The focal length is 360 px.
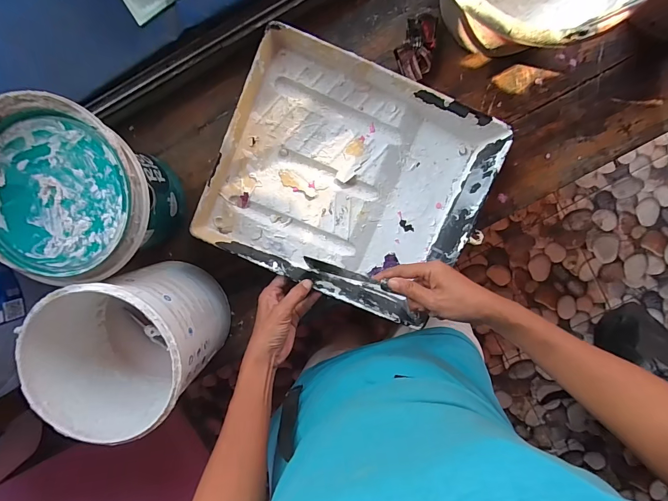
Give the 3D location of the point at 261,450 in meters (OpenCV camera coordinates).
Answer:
(-0.076, 0.212, 0.377)

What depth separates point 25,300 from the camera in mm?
427

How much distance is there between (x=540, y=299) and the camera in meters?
1.26

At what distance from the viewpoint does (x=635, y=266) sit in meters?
1.25

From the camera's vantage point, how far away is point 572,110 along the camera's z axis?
1.662 ft

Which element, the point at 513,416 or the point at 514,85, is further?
the point at 513,416

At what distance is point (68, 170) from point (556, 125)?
60.9cm

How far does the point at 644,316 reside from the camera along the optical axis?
1.21 m

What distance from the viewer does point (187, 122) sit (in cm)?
52.1

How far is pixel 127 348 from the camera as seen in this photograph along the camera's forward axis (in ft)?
1.81

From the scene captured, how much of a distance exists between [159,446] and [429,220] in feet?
3.48

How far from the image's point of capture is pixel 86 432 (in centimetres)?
41.0

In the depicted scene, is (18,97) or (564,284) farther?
(564,284)

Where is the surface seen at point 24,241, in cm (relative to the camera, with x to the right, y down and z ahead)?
(-31.5, -0.9, 36.2)

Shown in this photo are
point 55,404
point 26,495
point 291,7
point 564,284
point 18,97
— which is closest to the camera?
point 18,97

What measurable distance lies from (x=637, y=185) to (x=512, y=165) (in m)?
1.03

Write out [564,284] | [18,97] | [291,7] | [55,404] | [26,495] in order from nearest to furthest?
[18,97] → [55,404] → [291,7] → [26,495] → [564,284]

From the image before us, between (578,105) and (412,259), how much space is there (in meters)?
0.32

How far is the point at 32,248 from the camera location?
0.36 m

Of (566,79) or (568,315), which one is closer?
(566,79)

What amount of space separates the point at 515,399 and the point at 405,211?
116.1 centimetres

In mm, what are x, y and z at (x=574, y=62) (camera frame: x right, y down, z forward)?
(336, -262, 497)

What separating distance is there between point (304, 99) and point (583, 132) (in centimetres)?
40.0
